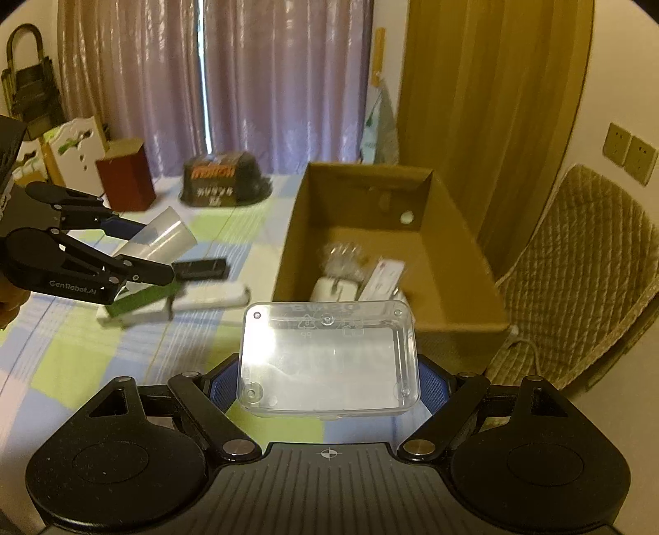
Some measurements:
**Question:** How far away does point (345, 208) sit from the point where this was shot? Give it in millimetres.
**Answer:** 528 millimetres

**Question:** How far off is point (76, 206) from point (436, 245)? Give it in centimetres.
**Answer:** 46.7 centimetres

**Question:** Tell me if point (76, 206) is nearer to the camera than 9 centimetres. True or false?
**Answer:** False

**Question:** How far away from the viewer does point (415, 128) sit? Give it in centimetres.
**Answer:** 63.5 centimetres

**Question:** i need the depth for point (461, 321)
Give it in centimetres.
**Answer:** 34.6 centimetres

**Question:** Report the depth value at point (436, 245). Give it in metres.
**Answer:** 0.460 metres

